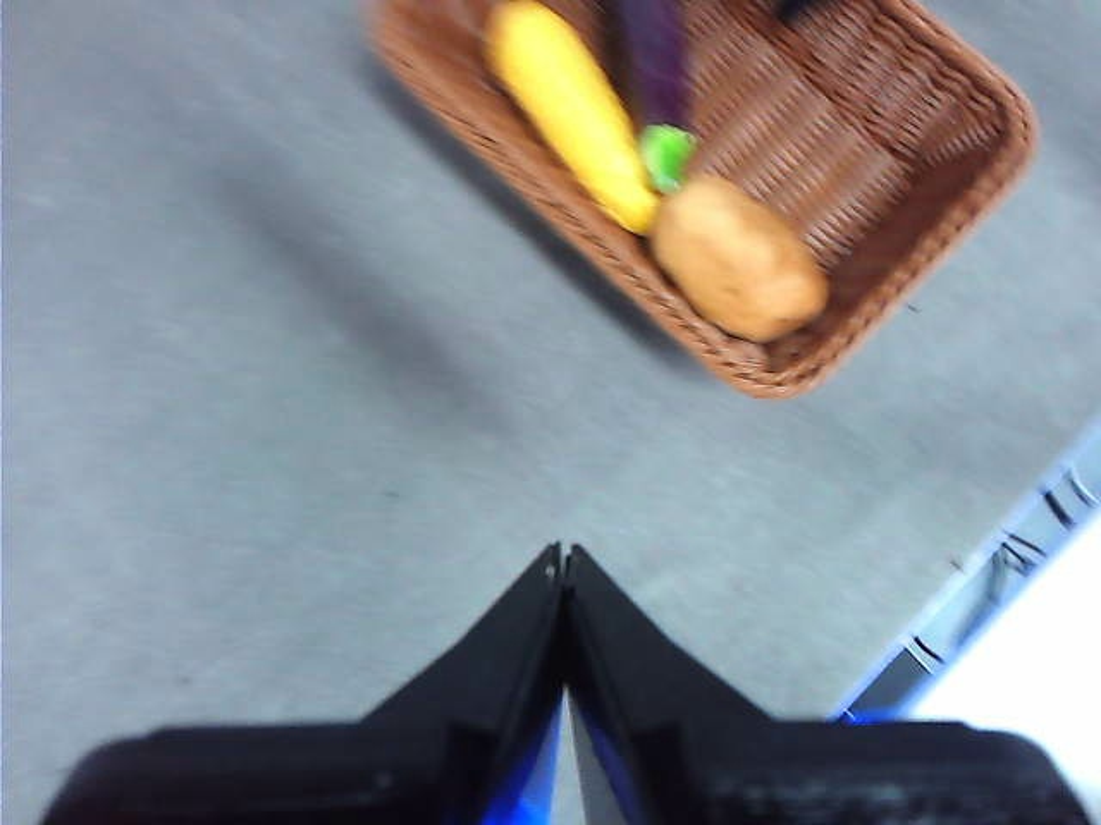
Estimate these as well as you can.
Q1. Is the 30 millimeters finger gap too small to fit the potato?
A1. yes

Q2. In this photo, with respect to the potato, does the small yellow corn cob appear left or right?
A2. left

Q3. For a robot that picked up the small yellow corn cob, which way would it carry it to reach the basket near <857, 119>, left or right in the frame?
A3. right

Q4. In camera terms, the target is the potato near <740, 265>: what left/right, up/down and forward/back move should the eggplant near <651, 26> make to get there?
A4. 45 millimeters right, 138 millimeters down and 23 millimeters back

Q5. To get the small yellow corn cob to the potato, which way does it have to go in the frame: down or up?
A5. down

